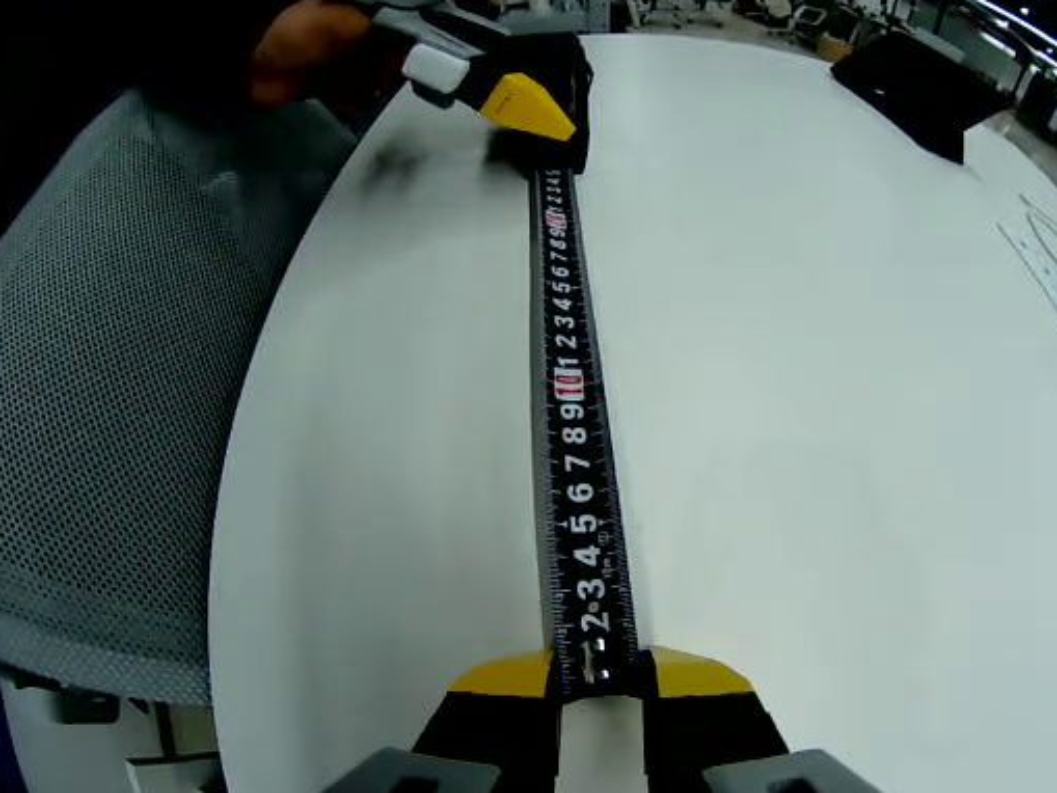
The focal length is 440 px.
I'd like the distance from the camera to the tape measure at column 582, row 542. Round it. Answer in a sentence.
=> The estimated depth of the tape measure at column 582, row 542 from the camera is 13 centimetres.
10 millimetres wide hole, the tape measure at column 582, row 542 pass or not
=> No.
